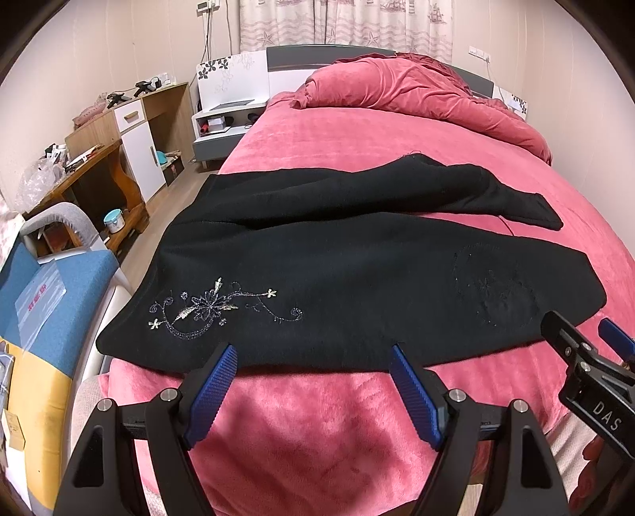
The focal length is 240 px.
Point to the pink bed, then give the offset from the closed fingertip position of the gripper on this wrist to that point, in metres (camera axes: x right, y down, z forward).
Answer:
(318, 417), offset (0.005, 0.085, 0.051)

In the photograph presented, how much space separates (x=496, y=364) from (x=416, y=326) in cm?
12.0

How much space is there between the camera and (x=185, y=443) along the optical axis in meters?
0.06

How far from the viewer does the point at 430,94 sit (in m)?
0.88

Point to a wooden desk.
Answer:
(99, 175)

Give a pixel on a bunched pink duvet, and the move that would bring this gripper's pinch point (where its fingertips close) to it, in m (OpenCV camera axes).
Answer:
[417, 91], offset (0.534, -0.966, 0.758)

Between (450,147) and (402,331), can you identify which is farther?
(450,147)

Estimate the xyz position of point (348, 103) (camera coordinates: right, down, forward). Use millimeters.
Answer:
(173, -820, 947)

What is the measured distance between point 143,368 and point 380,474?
0.24 m

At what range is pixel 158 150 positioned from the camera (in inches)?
66.97

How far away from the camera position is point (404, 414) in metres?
0.18

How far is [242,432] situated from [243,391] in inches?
1.52

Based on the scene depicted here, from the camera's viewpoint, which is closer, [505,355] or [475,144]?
[505,355]

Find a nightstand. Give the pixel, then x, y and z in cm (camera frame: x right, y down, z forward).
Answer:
(222, 127), at (-66.0, -109.3, 147.7)

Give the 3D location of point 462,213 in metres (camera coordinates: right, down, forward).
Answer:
(0.262, -0.108, 0.358)

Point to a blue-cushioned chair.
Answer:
(52,286)

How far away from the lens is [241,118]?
154.3cm

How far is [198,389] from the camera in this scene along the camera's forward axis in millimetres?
76

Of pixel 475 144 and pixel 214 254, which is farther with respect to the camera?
pixel 475 144

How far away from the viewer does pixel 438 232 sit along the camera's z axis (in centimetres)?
30.9

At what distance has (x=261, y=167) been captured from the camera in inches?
19.27

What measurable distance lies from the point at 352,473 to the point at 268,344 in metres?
0.14
